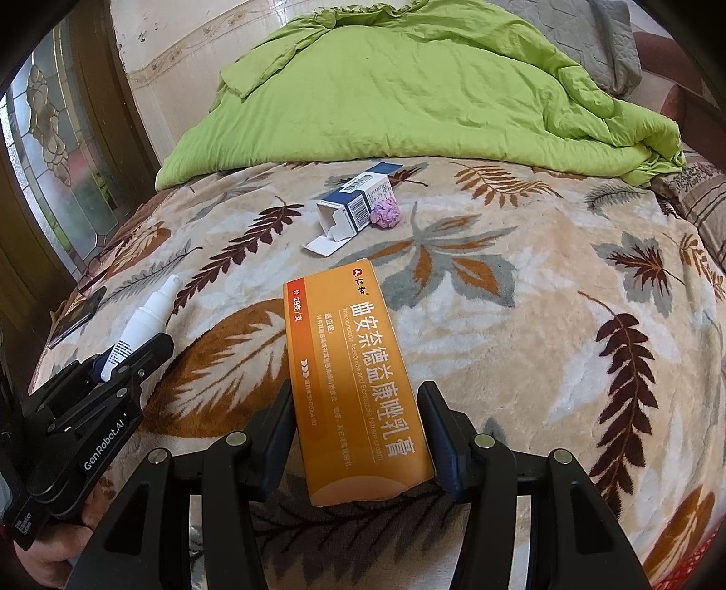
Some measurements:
Figure out the depth difference between point (540, 142) and the closer point (341, 437)
(in metres) Answer in JSON. -> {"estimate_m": 0.237}
So how far is point (341, 437) from the orange box at (354, 377) in metres? Answer in JSON. -> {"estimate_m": 0.024}
Tell me if the orange box at (354, 377) is nearer to the camera than 0.08 m. Answer in JSON. -> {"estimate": false}
What's the range from the camera to point (443, 537) in metres? Answer in JSON. -> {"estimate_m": 0.093}
